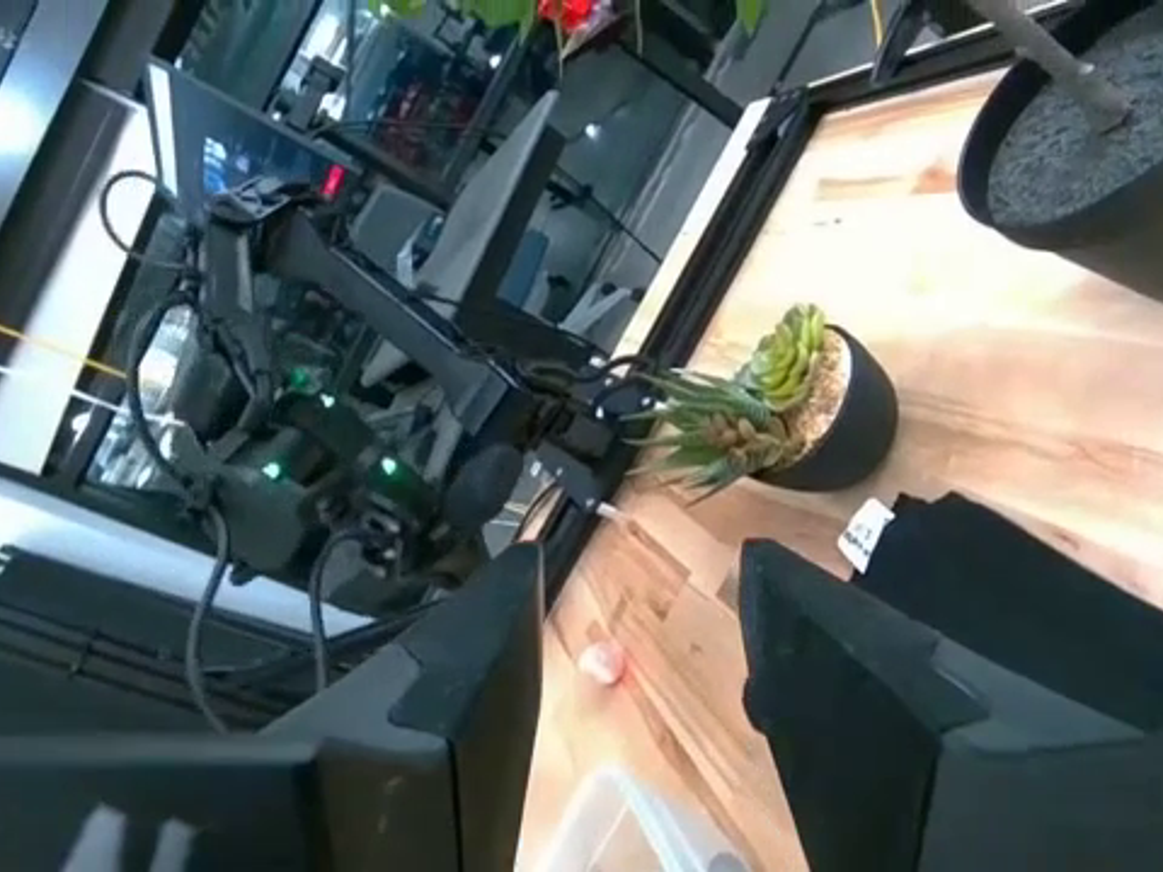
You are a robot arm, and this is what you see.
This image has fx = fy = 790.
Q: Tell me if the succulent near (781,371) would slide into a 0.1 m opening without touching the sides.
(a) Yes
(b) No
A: a
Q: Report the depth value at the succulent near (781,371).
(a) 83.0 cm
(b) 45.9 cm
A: b
